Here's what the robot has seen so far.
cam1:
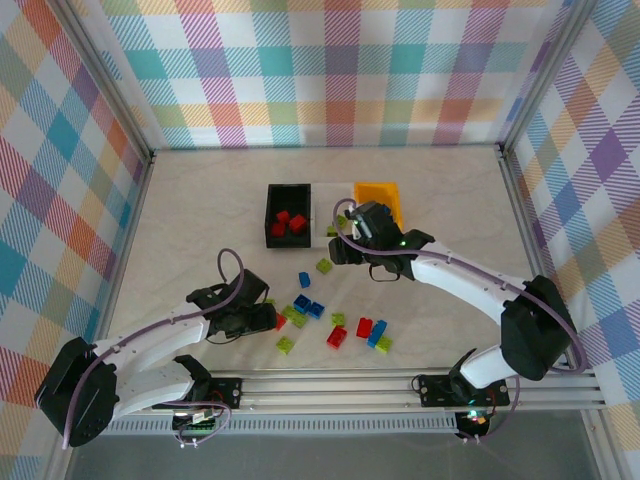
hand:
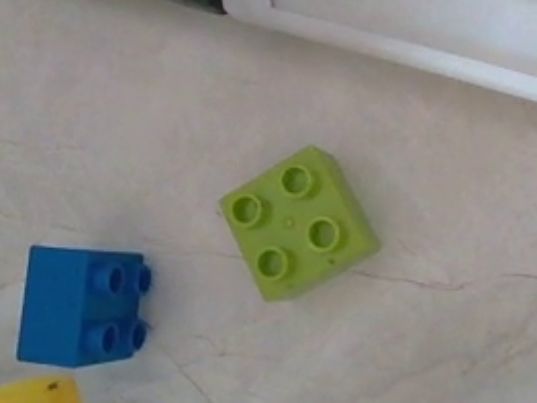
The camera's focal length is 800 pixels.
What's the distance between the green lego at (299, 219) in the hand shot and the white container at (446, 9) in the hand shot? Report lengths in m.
0.068 meters

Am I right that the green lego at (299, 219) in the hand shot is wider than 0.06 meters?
no

